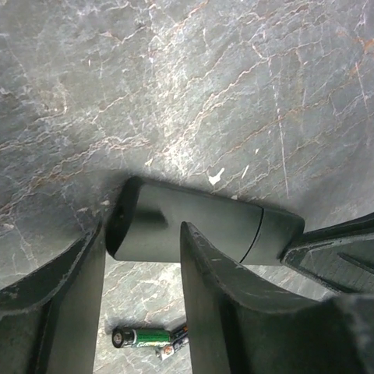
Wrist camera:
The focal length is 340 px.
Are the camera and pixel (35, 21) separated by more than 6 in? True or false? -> false
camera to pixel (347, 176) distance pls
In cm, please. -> 28.3
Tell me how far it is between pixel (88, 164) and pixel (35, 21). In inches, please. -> 2.1
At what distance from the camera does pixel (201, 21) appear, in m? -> 0.138
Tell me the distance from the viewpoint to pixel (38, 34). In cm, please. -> 10.2
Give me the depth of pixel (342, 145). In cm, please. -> 25.7
